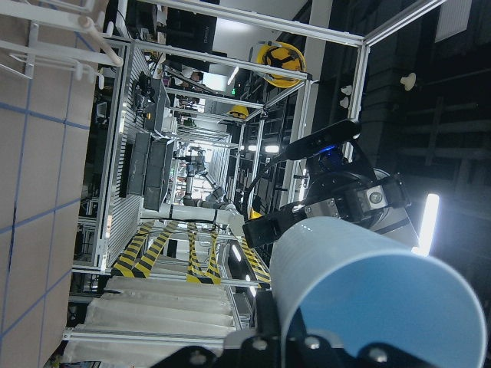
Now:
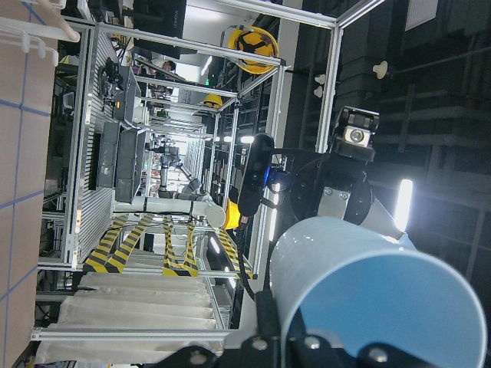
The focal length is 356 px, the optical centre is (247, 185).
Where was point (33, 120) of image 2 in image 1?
[74, 134]
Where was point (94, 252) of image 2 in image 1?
[122, 257]
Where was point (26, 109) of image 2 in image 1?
[69, 124]
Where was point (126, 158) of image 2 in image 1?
[155, 167]
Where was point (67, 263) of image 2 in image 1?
[97, 267]
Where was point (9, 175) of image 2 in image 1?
[52, 185]
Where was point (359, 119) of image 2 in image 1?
moved
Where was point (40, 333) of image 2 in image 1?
[71, 333]
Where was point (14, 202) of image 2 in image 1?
[55, 209]
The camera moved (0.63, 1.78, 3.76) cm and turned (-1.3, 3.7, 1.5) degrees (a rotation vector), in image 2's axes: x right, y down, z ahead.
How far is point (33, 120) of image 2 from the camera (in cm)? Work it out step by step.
In image 1: (74, 134)
Lens distortion: small
With the camera's turn undone = (74, 134) rotated by (1.3, -3.7, -1.5) degrees = (42, 129)
Shift in x = 42 − 33 = 9 px, too small to triangulate
Depth ≈ 97.4 cm
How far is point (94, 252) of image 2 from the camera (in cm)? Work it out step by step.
In image 1: (122, 257)
Lens distortion: small
With the camera's turn undone = (122, 257) rotated by (1.3, -3.7, -1.5) degrees = (98, 254)
Shift in x = 98 − 94 = 4 px, too small to triangulate
Depth ≈ 195.8 cm
